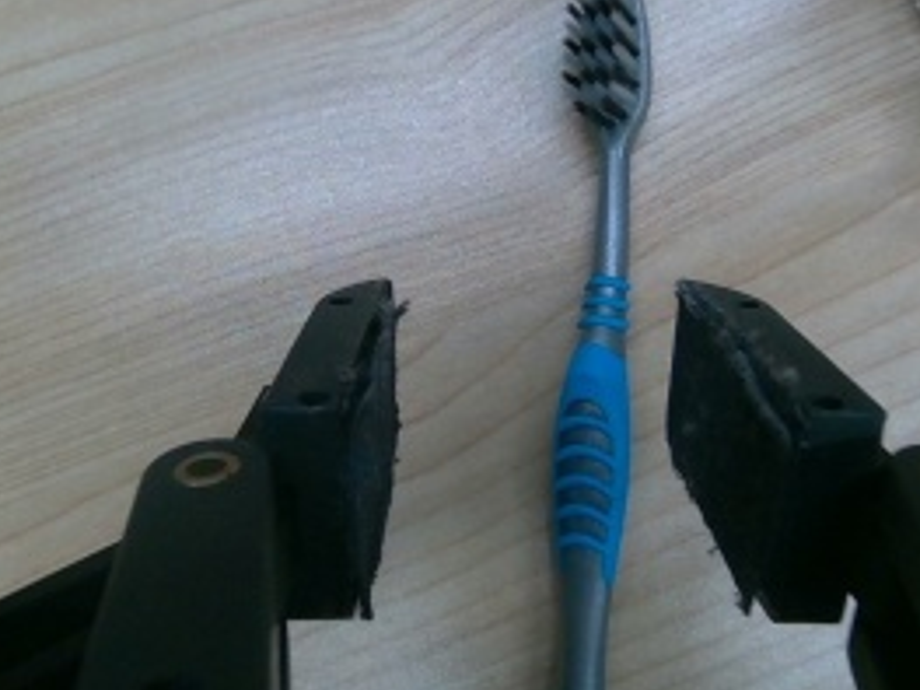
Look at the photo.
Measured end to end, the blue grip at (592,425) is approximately 33 millimeters.
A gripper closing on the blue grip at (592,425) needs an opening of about 12 millimeters.
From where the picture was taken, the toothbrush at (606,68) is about 127 millimeters away.
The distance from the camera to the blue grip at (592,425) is 124 millimeters.
